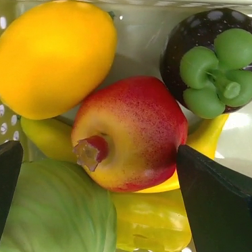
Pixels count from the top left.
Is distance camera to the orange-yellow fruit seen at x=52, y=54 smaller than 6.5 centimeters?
nope

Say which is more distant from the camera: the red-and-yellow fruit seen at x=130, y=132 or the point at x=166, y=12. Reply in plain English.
Checking the red-and-yellow fruit seen at x=130, y=132 against the point at x=166, y=12, the farther from the camera turns out to be the point at x=166, y=12.

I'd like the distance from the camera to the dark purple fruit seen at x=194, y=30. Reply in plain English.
The distance from the camera to the dark purple fruit seen at x=194, y=30 is 15 centimeters.

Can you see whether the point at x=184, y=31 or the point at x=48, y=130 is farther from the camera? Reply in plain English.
Seen from the camera, of the point at x=184, y=31 and the point at x=48, y=130 the further one is the point at x=48, y=130.

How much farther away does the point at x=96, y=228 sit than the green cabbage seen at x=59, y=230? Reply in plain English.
The depth of the point at x=96, y=228 exceeds that of the green cabbage seen at x=59, y=230 by 2 centimeters.

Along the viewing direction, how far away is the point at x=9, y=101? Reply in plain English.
Along the camera's viewing axis, the point at x=9, y=101 is 16 centimeters out.

